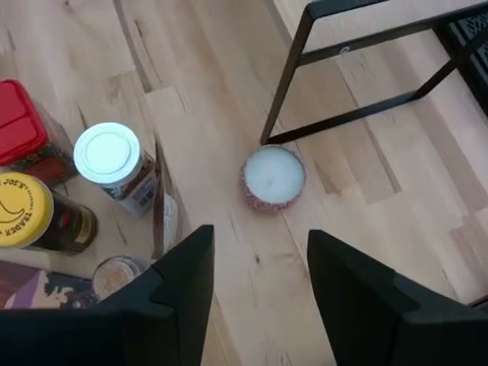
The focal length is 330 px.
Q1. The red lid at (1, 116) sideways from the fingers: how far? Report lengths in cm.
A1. left: 18.8 cm

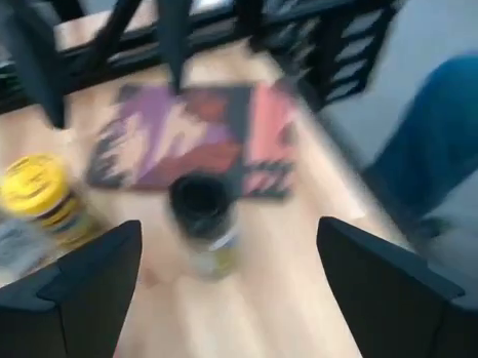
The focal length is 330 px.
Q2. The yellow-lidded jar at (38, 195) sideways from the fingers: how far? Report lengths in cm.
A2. left: 12.4 cm

